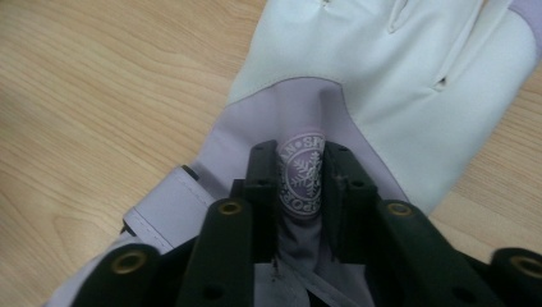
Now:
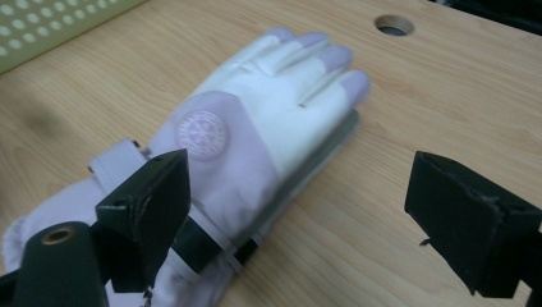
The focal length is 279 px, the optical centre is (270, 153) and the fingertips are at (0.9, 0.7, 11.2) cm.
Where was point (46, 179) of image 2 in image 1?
[47, 211]
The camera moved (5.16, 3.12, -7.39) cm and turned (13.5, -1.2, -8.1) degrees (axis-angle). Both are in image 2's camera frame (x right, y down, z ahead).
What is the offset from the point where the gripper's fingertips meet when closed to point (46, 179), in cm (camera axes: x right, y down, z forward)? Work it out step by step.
Same point in image 1: (47, 211)
Lens distortion: small
With the camera's turn undone = (47, 211) rotated by (-13.5, 1.2, 8.1) degrees = (31, 248)
Shift in y = 248 − 179 = 69 px
Pixels from centre = 248 − 153 = 95 px
Depth = (focal length × move down − pixels from centre × move ahead) ÷ shift = (279 × 3.12 − 95 × (-7.39)) ÷ 69 = (870.48 − (-702.05)) ÷ 69 = 1572.53 ÷ 69 = 22.8 cm
Right of the camera ≈ -18.5 cm
Down from the camera ≈ 2.2 cm
Offset = (right, down, depth) − fingertips = (-18.5, 2.2, 22.8) − (0.9, 0.7, 11.2) = (-19.4, 1.5, 11.6) cm
Would the fingertips close on that exact spot? no
